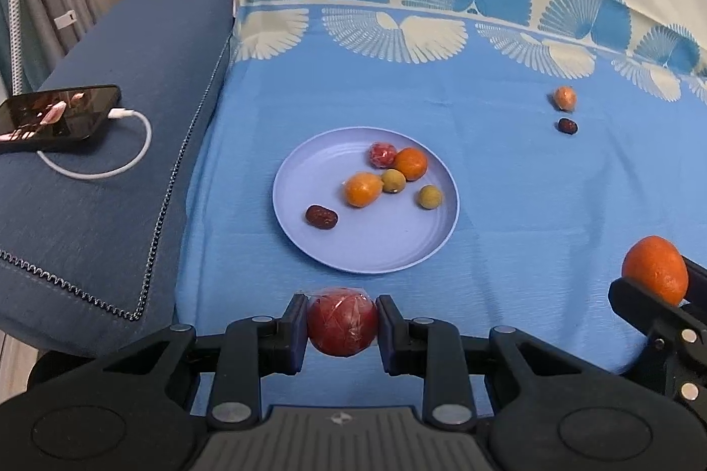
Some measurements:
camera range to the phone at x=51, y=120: 251 mm
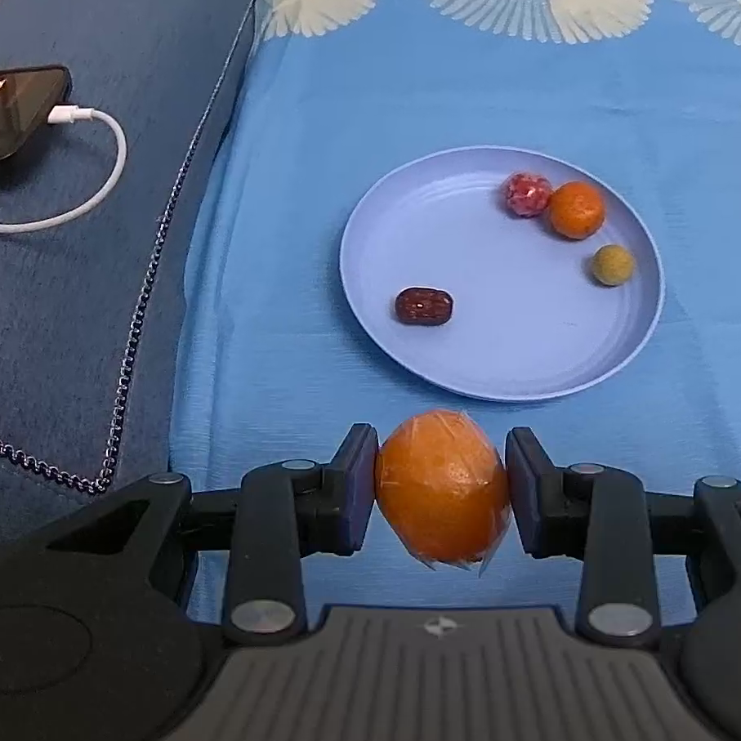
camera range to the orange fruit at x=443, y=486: 126 mm
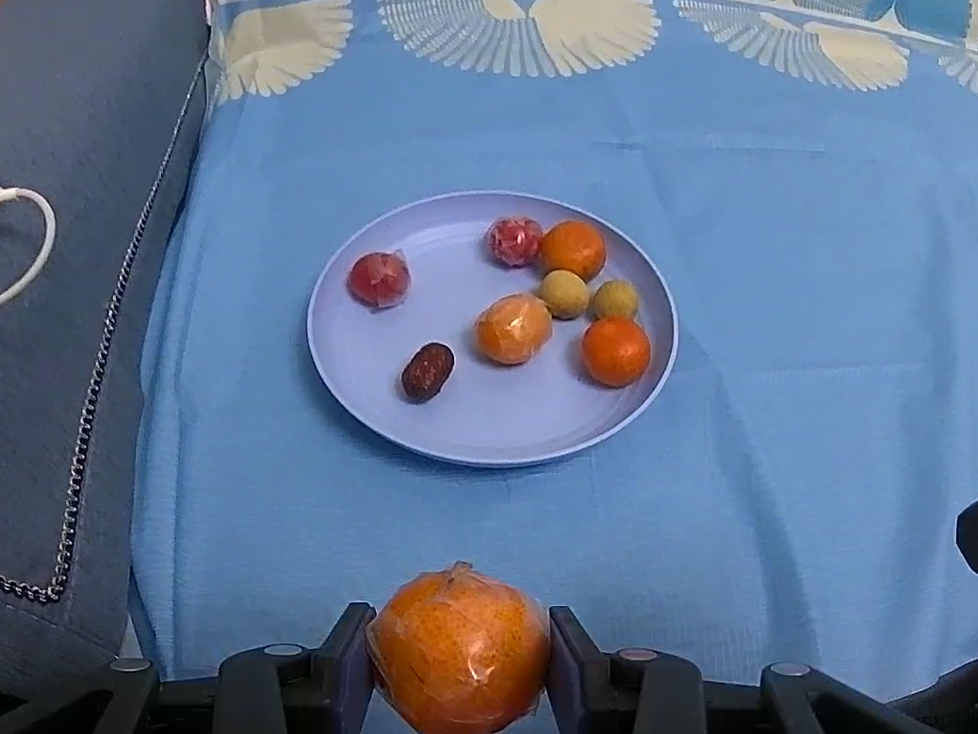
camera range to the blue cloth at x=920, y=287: 404 mm
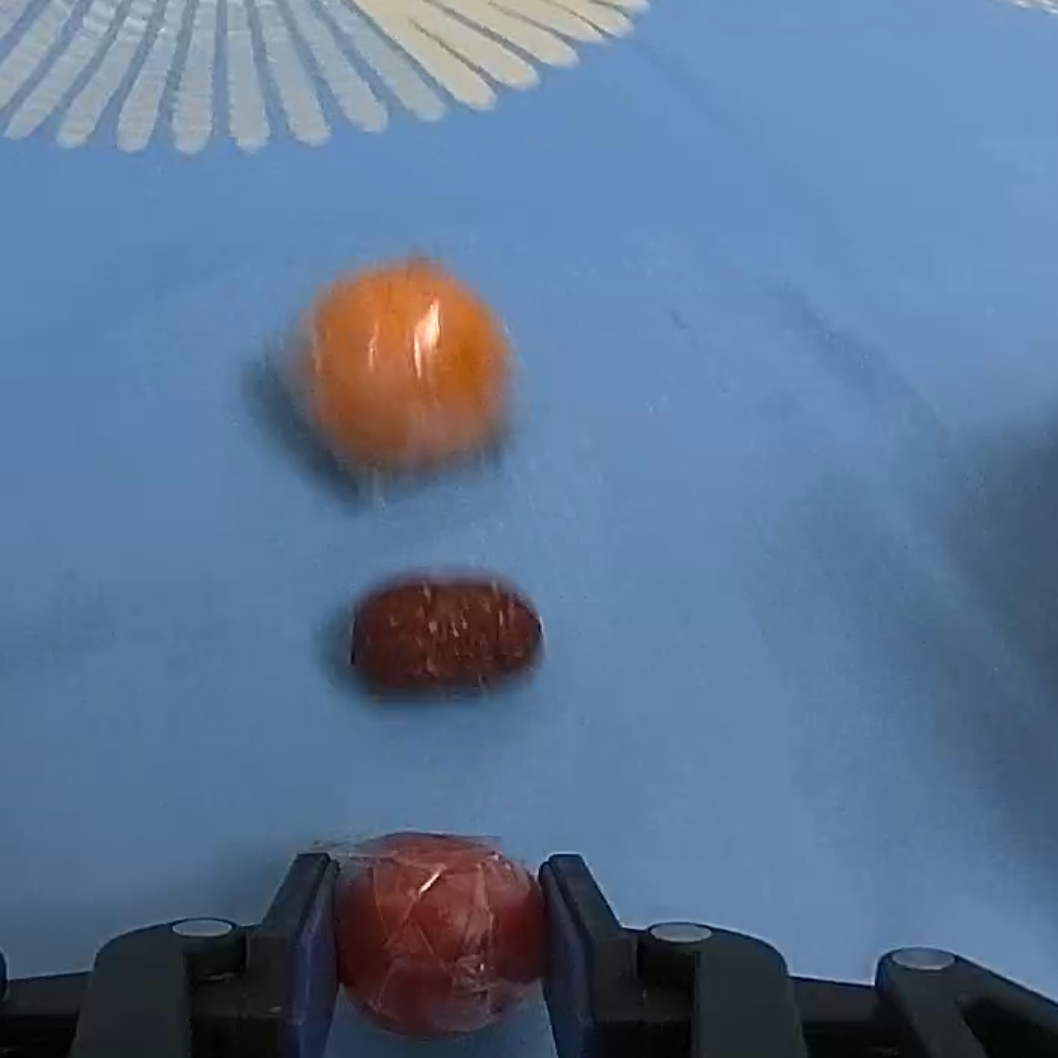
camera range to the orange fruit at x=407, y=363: 190 mm
